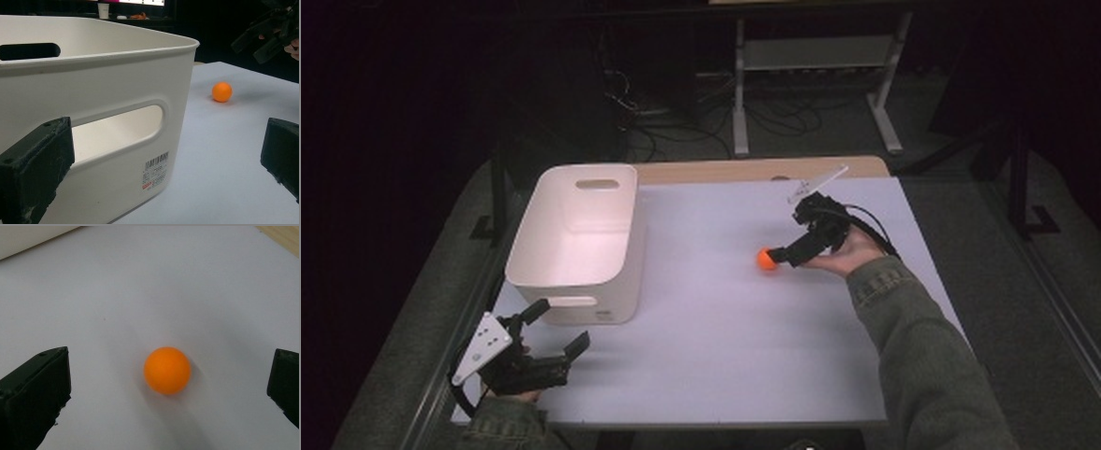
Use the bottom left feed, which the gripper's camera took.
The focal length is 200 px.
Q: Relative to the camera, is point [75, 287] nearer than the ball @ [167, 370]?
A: no
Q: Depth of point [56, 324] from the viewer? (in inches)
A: about 8.7 inches
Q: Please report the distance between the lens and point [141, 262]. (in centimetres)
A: about 25.7 centimetres
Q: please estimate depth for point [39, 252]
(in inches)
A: about 10.6 inches
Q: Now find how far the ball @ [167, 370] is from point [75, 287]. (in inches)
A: about 6.2 inches
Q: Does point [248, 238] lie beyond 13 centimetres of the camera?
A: yes
